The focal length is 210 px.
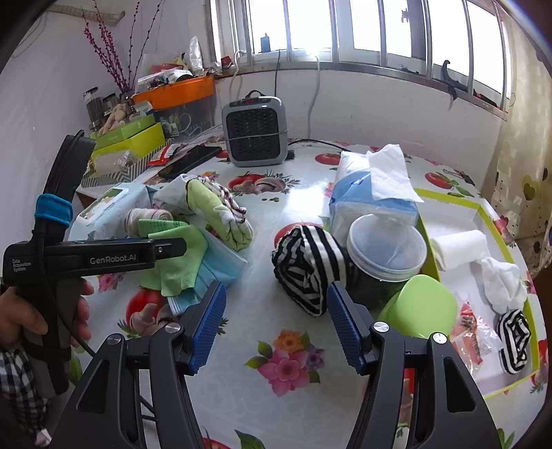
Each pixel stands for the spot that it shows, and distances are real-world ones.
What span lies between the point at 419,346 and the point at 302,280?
127mm

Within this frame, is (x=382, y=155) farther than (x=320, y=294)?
Yes

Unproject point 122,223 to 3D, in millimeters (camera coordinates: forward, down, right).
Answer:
(255, -13, -224)

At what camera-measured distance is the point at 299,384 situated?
0.423ft

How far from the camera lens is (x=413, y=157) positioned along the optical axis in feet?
1.380

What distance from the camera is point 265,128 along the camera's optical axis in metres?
0.345

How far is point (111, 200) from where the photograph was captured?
0.250m

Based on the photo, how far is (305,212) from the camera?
0.918ft

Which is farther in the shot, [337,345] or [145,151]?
[145,151]

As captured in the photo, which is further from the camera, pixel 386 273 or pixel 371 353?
pixel 386 273

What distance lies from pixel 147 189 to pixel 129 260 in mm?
222

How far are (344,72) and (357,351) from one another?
0.646 metres

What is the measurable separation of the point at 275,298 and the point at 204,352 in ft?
0.385

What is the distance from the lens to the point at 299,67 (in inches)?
19.29

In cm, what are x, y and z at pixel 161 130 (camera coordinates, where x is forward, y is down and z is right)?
(55.3, -32.5, -35.8)

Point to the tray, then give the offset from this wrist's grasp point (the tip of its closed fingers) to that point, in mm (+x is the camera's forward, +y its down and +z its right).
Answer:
(449, 204), offset (115, -79, 270)

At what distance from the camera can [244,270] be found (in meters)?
0.216

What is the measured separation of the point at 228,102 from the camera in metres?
0.649
